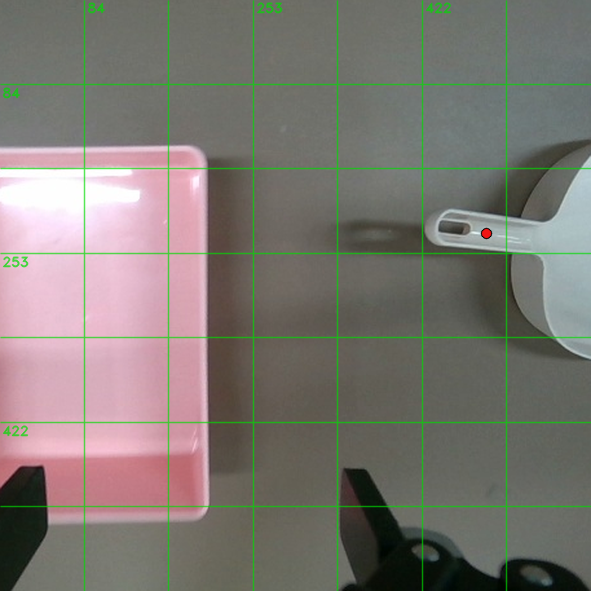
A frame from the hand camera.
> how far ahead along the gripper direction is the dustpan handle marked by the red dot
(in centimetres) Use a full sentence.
Only counting the approach direction, the dustpan handle marked by the red dot is forward of the fingertip plane by 28.0 centimetres.
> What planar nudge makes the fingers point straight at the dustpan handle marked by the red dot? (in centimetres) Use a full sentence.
The alignment correction needed for the dustpan handle marked by the red dot in the gripper frame is 23.7 centimetres right and 10.3 centimetres up.
